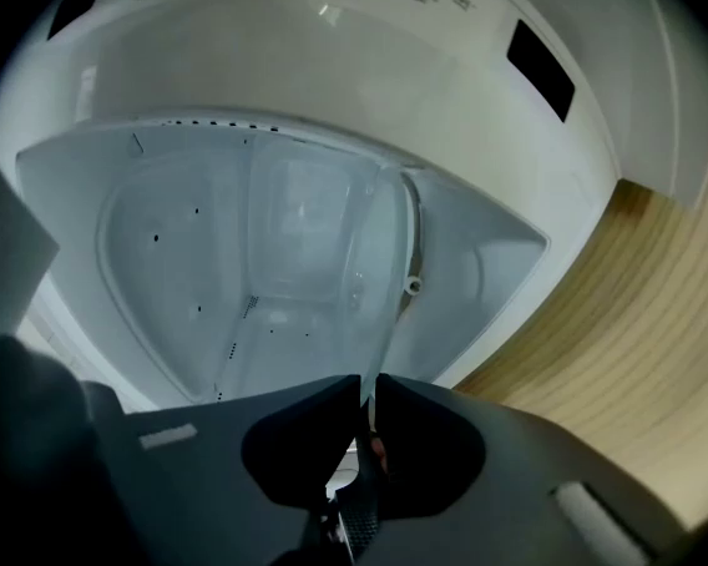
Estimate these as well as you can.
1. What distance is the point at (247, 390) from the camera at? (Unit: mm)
225 millimeters
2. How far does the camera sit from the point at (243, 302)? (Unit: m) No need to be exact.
0.32 meters
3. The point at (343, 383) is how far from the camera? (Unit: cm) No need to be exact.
9 centimeters
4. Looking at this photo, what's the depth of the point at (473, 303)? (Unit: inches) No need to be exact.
3 inches
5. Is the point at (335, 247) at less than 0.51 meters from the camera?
yes
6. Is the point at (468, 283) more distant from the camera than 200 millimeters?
no
